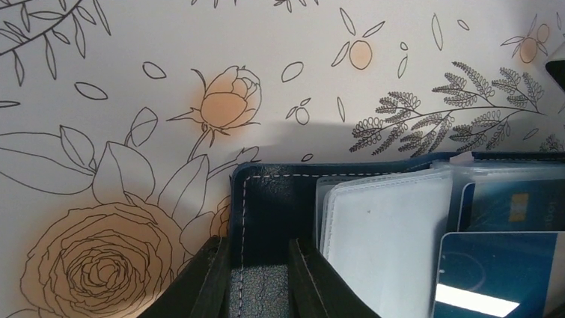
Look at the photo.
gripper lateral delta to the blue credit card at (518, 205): 9.8 centimetres right
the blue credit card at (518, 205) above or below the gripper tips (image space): above
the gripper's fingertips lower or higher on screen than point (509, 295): higher
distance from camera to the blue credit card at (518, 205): 12.2 centimetres
